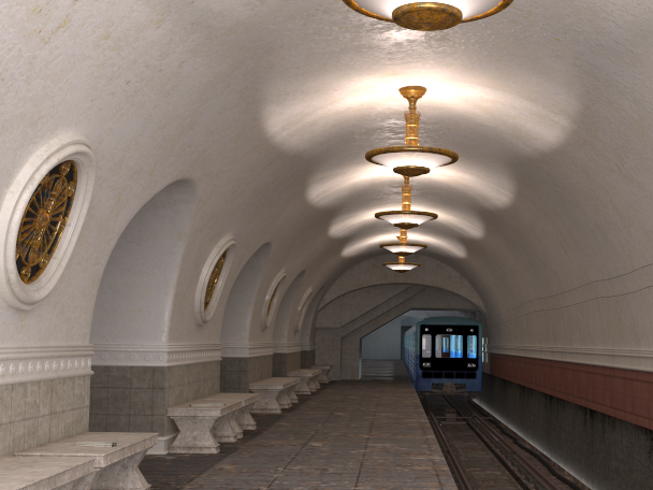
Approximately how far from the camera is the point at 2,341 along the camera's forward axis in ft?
21.0

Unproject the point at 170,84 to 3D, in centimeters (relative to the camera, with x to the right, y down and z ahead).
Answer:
(-118, -121, 738)

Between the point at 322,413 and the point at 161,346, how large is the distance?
654 cm

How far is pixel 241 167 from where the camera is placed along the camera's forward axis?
1076cm

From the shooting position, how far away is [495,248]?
19962 millimetres

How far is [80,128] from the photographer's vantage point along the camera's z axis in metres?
6.59

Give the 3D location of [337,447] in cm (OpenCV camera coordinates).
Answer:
(14, 244, 1148)

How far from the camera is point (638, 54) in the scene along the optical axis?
23.4ft

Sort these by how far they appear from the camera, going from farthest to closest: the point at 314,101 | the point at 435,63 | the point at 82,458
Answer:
1. the point at 314,101
2. the point at 435,63
3. the point at 82,458

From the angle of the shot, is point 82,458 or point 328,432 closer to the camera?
point 82,458

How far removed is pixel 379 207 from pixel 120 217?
1124 centimetres

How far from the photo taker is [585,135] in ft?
31.7

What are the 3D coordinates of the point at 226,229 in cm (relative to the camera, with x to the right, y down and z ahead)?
(-126, -19, 1219)

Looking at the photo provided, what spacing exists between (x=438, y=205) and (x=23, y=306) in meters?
12.8

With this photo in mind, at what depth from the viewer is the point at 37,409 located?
276 inches

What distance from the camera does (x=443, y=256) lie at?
27463mm

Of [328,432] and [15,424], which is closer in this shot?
[15,424]

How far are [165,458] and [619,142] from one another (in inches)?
227

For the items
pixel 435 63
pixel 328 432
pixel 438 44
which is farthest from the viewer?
pixel 328 432

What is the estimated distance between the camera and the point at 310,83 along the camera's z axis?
9398mm

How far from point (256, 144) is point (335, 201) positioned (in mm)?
6267

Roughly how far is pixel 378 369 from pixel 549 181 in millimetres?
32098
